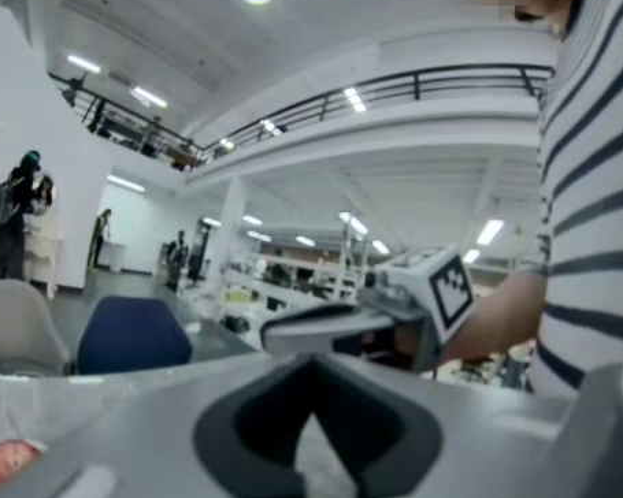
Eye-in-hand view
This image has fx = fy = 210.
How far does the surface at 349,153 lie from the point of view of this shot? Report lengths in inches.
84.9in
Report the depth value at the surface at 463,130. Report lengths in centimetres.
147.6cm
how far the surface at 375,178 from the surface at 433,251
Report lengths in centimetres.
308.2cm
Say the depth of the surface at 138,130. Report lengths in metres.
3.545m
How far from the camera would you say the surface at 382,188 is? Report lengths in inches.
124.0in
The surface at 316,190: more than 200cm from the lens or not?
yes
